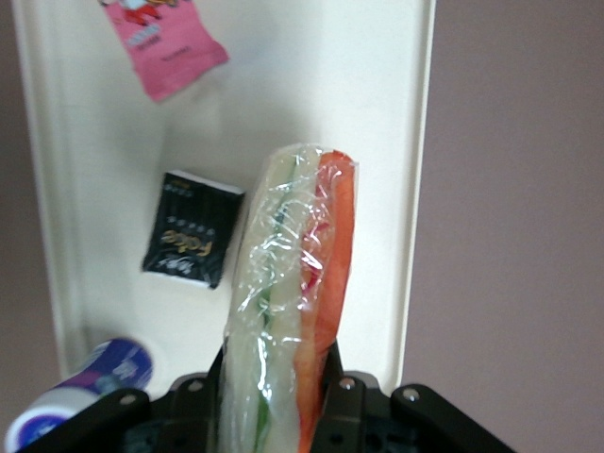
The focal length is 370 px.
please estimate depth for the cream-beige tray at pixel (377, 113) Around 25.4 centimeters.
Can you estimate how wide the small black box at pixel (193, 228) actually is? Around 5.1 centimeters.
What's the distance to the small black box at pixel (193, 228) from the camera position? Around 24.0 centimeters.
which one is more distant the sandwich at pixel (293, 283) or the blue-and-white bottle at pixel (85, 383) The blue-and-white bottle.
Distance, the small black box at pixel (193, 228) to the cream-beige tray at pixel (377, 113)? Around 14.9 centimeters.
